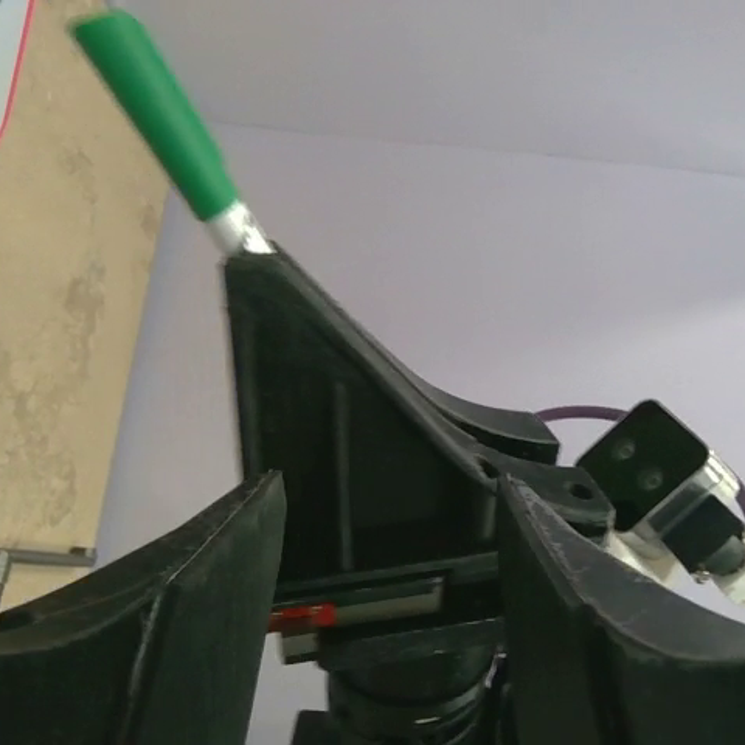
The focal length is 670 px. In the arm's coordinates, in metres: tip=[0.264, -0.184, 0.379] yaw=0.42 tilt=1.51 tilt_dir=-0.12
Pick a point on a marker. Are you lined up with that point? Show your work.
Marker: pixel (112, 38)
Where the gripper would land if lowered straight down: left of the image
Gap right in the image ≈ 0.075 m
Gap up in the image ≈ 0.045 m
Image right, in the arm's axes = (cos(yaw), sin(yaw)) = (cos(0.42), sin(0.42)) = (0.913, 0.408)
Image up, in the arm's axes = (-sin(yaw), cos(yaw)) = (-0.408, 0.913)
Move = gap right * image right + gap up * image up = 0.075 * (0.913, 0.408) + 0.045 * (-0.408, 0.913) = (0.050, 0.072) m
Goal = tip + move = (0.264, -0.184) + (0.050, 0.072) = (0.314, -0.112) m
Distance to move = sqrt(0.050^2 + 0.072^2) = 0.088 m
Lined up (within 0.02 m)? 0.088 >= 0.02, so no
